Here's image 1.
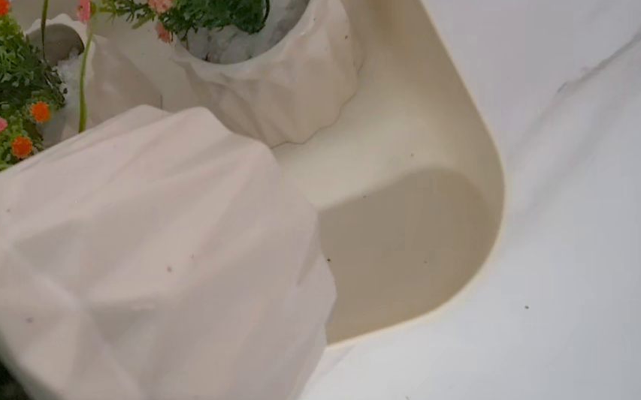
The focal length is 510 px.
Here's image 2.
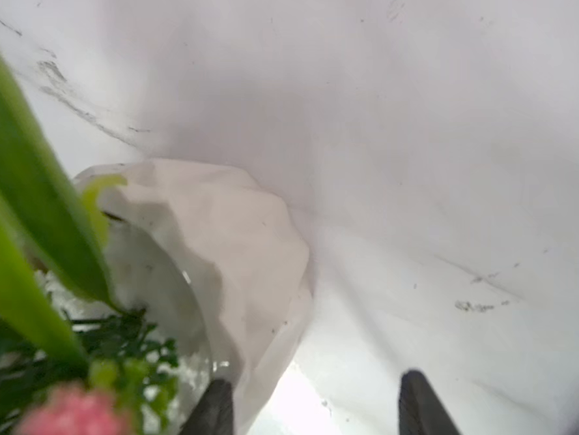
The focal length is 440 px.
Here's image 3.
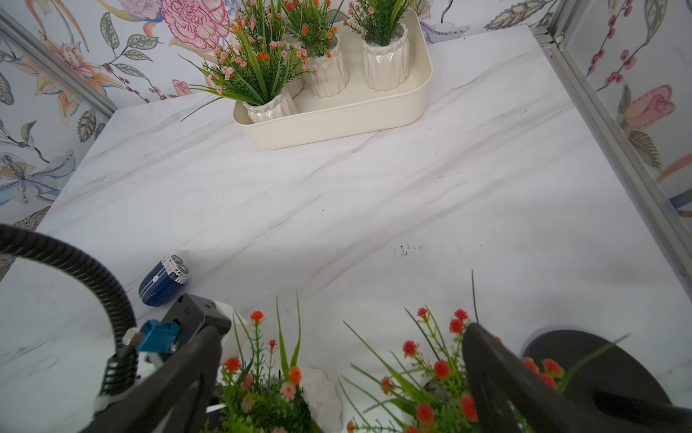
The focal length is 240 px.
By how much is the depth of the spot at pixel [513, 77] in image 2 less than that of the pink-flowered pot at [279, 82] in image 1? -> 3.8 in
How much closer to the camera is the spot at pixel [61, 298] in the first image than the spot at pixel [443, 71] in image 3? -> 16.4 in
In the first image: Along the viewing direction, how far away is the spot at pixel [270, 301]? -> 4.2 in
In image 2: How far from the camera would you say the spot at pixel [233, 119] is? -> 6.9 in
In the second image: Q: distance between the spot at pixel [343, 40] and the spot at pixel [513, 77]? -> 2.5 in
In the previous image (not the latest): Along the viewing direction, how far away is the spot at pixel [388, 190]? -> 6.5 in
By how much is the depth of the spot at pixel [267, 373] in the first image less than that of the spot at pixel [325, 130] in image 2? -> 2.6 in
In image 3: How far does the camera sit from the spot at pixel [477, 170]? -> 14.6 in
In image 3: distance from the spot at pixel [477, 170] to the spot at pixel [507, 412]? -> 14.1 in
